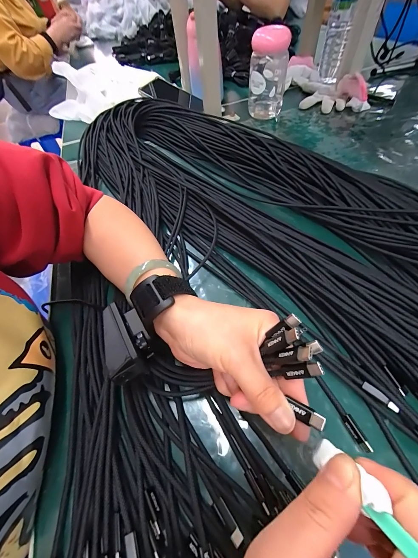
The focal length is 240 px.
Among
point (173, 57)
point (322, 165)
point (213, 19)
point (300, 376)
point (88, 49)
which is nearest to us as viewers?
point (300, 376)

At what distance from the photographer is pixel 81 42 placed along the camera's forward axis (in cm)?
118.8

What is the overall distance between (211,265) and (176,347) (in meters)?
0.14

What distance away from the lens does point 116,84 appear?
54.2 cm

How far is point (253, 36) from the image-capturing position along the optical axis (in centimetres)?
44.4

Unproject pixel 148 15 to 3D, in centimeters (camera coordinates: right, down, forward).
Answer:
(-29.3, -126.7, 114.1)

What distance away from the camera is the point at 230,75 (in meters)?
0.68

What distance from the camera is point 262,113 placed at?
52.7cm

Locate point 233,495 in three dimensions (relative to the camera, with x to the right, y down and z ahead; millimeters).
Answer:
(18, 154, 169)

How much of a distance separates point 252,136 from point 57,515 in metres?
0.52

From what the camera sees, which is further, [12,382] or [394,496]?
[12,382]

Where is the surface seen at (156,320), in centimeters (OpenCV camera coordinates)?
(-4.3, 3.4, 19.4)

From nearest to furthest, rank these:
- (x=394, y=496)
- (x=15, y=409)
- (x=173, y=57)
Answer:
(x=394, y=496) → (x=15, y=409) → (x=173, y=57)

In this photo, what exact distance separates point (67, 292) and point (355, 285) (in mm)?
338

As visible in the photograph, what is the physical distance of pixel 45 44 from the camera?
1.00 metres

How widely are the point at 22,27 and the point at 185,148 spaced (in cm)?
113.1

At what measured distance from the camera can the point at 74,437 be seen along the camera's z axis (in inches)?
7.98

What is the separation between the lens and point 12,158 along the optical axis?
0.684 feet

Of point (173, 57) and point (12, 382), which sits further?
point (173, 57)

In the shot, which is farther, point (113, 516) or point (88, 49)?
point (88, 49)

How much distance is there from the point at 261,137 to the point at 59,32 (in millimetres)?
1307

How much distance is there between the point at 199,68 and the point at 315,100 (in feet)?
0.88

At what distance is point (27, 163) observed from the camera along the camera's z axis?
0.693 ft
